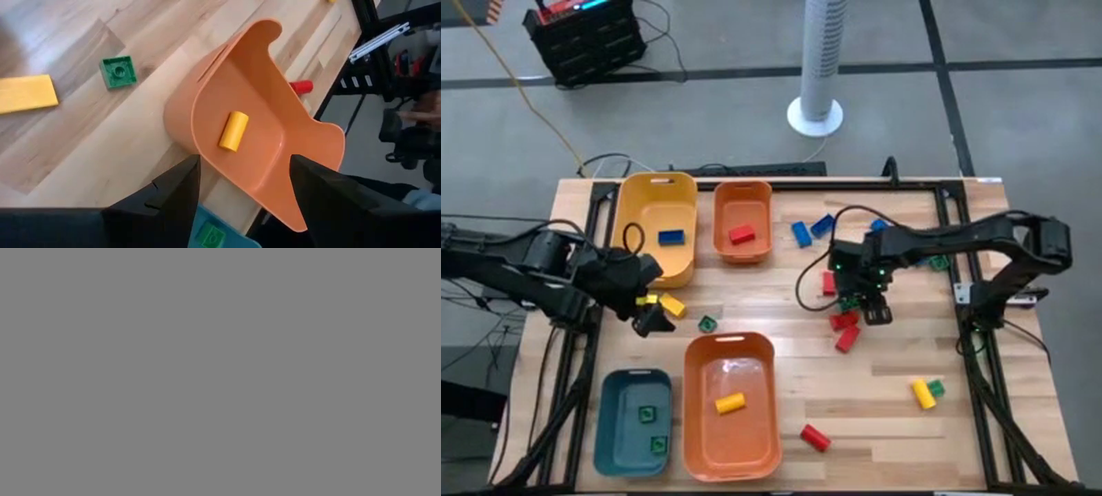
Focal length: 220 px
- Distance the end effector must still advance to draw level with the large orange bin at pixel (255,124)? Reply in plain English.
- That'd be 11.4 in.
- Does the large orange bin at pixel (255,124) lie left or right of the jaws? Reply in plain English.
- My answer: right.
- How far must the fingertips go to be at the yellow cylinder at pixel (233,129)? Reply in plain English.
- I'd put it at 9.5 in.
